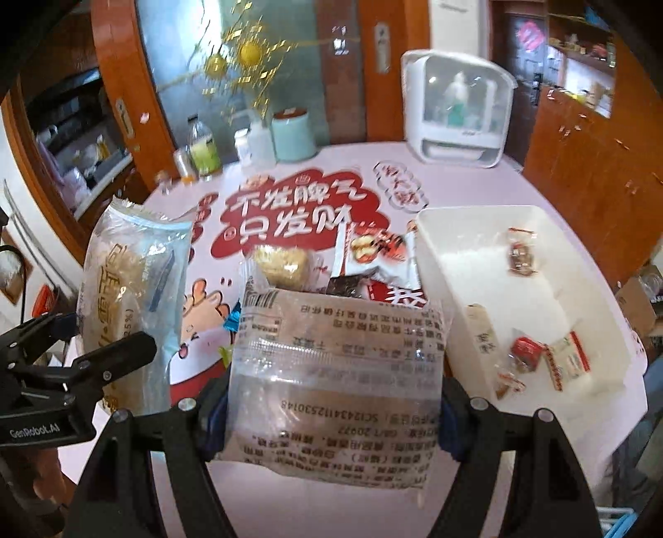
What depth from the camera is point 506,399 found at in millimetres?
216

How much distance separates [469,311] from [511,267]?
0.130 meters

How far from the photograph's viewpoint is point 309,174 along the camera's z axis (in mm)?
548

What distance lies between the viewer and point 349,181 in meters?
0.509

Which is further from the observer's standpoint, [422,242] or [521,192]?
[521,192]

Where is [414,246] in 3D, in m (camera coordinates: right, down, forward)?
(0.109, -0.051, 0.319)

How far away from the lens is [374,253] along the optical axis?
0.314 metres

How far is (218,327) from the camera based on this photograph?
31.8 cm

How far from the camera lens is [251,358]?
0.085 m

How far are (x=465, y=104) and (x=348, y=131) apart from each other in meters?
0.356

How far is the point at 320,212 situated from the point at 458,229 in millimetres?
243

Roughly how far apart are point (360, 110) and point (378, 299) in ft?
1.927

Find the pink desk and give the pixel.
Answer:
(332, 513)

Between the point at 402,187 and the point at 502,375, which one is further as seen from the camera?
the point at 402,187

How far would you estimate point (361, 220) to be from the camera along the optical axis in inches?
16.71

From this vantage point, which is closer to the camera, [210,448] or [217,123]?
[210,448]

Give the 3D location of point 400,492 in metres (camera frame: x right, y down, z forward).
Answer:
(0.068, 0.204, 0.180)

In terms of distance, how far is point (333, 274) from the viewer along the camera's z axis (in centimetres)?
31.9
